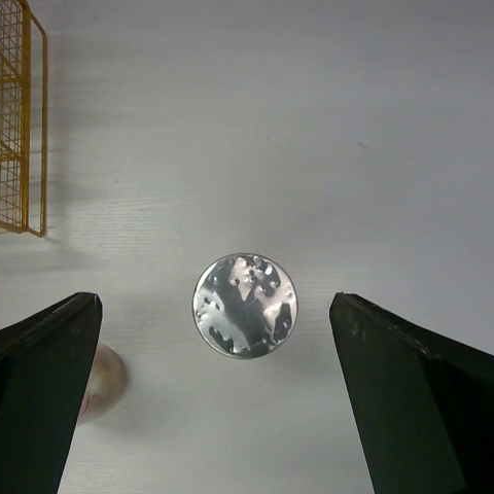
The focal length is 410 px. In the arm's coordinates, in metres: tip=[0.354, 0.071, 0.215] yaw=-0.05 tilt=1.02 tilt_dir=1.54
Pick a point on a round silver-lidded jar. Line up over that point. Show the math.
Round silver-lidded jar: at (245, 297)
Going straight down, the gripper lands at: (221, 305)
Error right in the picture ≈ 0.012 m
Error up in the picture ≈ 0.004 m
Picture right, in the arm's axes = (cos(yaw), sin(yaw)) = (cos(-0.05), sin(-0.05)) = (0.999, -0.050)
Picture up, in the arm's axes = (-sin(yaw), cos(yaw)) = (0.050, 0.999)
Move = error right × picture right + error up × picture up = 0.012 × (0.999, -0.050) + 0.004 × (0.050, 0.999) = (0.012, 0.003) m
New position = tip + move = (0.354, 0.071) + (0.012, 0.003) = (0.366, 0.074) m
Distance to move = √(0.012² + 0.003²) = 0.012 m
Lined up to begin with (within 0.02 m)? 0.012 < 0.02, so yes
